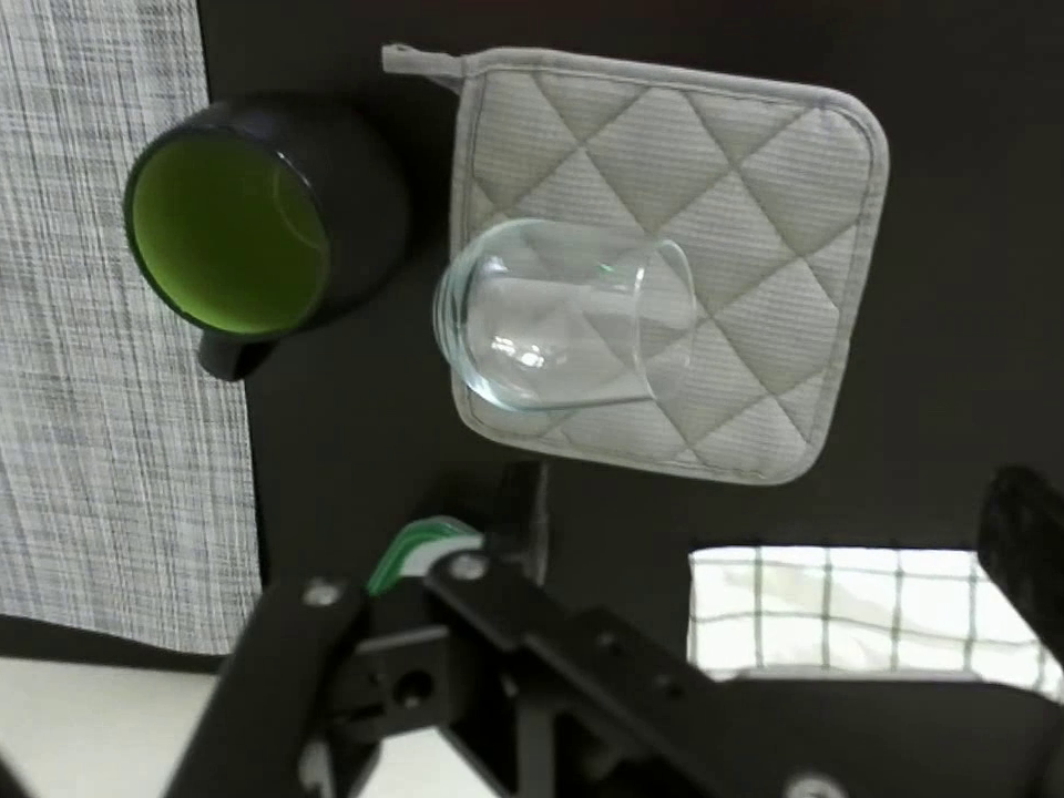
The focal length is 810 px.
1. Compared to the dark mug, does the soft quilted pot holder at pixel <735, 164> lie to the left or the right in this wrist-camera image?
right
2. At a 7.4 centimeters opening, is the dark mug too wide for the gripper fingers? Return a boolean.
true
